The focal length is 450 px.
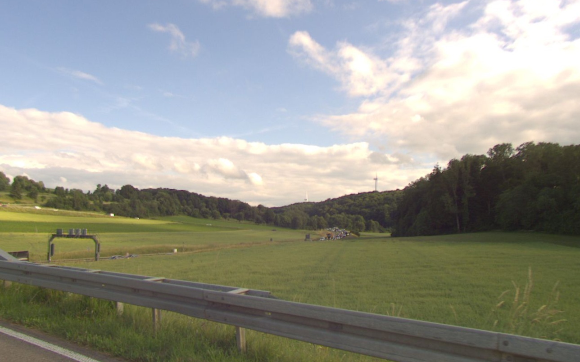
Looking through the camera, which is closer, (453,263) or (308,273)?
(308,273)

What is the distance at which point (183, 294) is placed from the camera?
39606 mm

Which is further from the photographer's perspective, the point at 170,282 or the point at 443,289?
the point at 170,282

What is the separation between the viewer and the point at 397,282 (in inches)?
1972

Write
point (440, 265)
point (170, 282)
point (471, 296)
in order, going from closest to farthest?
1. point (471, 296)
2. point (170, 282)
3. point (440, 265)

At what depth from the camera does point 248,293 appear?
41.0 meters

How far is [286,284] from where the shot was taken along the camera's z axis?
155 ft

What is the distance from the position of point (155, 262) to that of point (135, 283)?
3289cm

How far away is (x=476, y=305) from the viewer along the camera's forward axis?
3644 cm

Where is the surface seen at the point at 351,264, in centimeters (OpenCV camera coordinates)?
(948, 1271, 7103)

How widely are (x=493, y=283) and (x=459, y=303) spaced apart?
14716 millimetres

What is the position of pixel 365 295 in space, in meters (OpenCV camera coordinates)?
(6.74, 10.08, 40.82)

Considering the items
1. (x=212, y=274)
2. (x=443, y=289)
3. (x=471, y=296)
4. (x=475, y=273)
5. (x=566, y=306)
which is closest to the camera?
(x=566, y=306)

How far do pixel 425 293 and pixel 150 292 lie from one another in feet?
82.6

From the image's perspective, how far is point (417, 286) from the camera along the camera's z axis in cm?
4695

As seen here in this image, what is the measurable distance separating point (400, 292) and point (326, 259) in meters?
33.2

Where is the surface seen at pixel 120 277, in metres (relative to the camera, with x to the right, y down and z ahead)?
(-21.32, 11.76, 54.21)

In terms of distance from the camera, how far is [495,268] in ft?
211

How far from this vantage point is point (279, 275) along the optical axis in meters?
54.0

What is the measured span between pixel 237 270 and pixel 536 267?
42.0m

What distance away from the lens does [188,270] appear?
5925cm

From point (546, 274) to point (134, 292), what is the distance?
164ft
